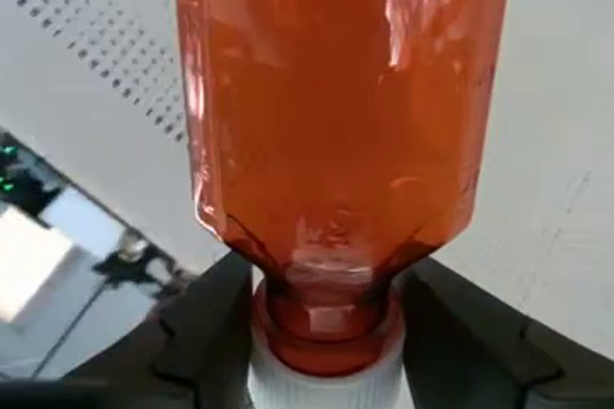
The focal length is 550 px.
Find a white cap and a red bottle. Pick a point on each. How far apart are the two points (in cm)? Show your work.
White cap: pixel (309, 394), depth ≈ 8.8 cm
Red bottle: pixel (338, 61), depth ≈ 7.1 cm
Difference across the image ≈ 5.0 cm
Depth difference = 8.8 - 7.1 = 1.7 cm
Total distance = √(difference across the image² + depth difference²) = √(5.0² + 1.7²) = 5.3 cm
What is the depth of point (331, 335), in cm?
8.7
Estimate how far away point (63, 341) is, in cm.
324.2
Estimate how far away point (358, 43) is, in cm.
7.0
